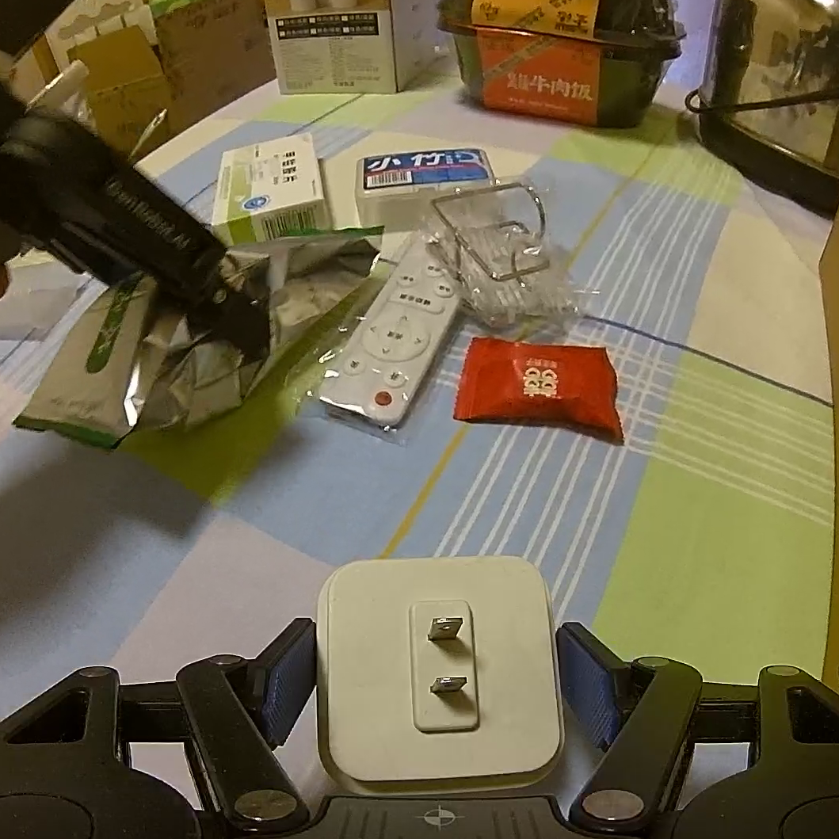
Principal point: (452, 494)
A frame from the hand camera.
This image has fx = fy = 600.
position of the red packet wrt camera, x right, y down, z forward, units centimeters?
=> 5.2, -4.4, 23.5
